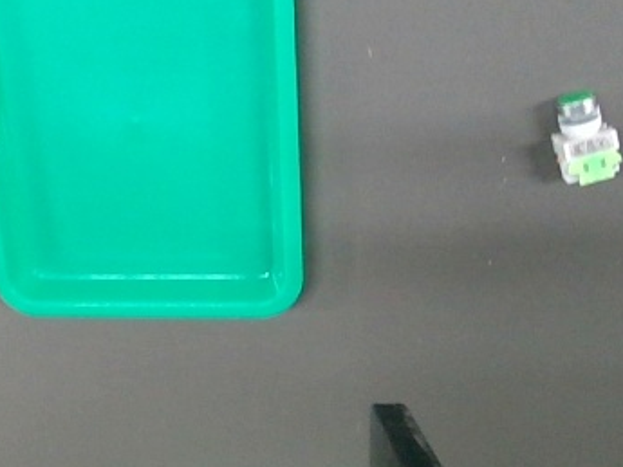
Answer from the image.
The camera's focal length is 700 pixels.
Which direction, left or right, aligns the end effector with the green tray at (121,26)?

Left

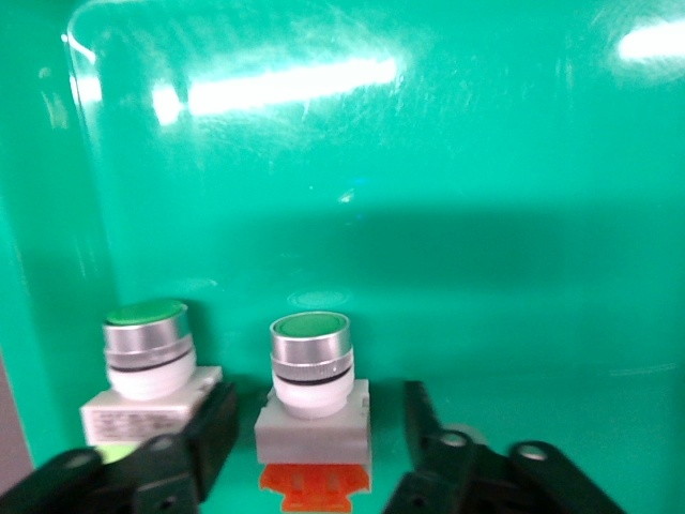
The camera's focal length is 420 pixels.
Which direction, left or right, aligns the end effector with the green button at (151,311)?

Left

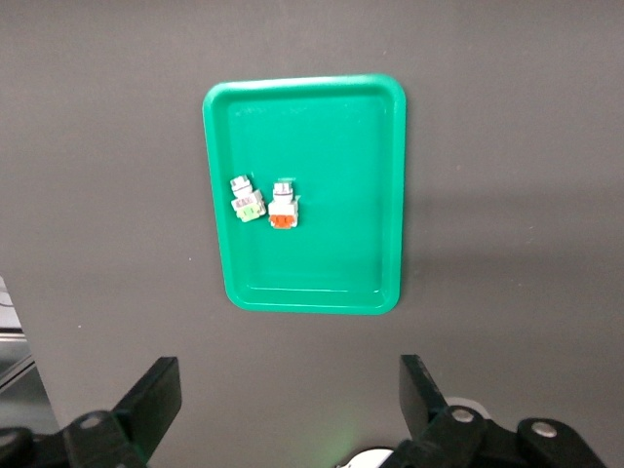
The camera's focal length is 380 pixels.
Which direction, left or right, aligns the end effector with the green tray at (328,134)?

Right

